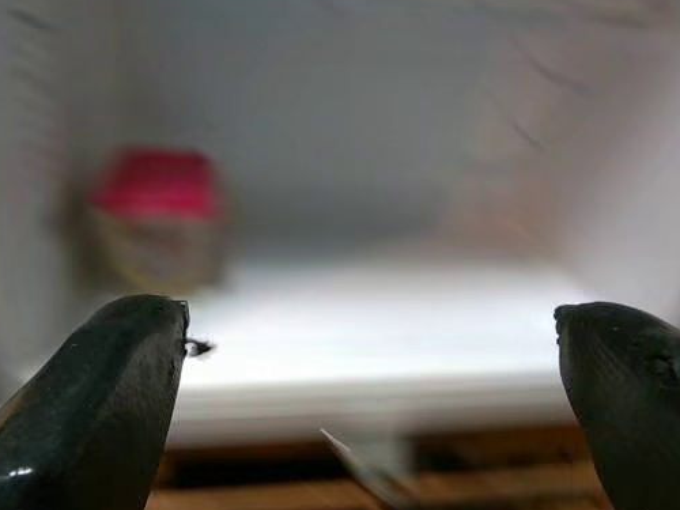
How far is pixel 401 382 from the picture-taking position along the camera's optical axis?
30.7 cm

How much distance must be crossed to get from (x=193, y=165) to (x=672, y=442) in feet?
1.118

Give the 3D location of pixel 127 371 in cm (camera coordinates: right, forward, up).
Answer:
(-2.7, 7.0, -1.5)

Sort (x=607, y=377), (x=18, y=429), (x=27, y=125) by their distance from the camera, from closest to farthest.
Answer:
(x=18, y=429) < (x=607, y=377) < (x=27, y=125)

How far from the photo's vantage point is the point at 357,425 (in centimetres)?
30.7

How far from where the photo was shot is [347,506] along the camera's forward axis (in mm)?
281

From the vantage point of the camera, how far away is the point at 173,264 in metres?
0.336

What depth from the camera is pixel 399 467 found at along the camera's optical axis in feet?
0.983

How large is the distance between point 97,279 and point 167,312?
0.266 m

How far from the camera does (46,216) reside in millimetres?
270

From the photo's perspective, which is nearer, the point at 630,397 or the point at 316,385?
the point at 630,397

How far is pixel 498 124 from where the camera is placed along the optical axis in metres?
0.456

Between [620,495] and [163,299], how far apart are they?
0.076 meters

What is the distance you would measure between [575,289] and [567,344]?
1.099ft

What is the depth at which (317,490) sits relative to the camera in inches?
11.28

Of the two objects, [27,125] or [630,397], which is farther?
[27,125]

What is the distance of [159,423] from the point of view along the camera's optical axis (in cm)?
8.5

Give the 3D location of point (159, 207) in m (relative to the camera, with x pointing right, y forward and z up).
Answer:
(-0.105, 0.318, 0.028)

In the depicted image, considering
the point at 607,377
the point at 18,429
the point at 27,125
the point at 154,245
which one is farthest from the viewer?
the point at 154,245

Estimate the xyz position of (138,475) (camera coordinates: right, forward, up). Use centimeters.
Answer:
(-2.8, 7.6, -3.1)

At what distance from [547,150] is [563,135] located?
0.021m
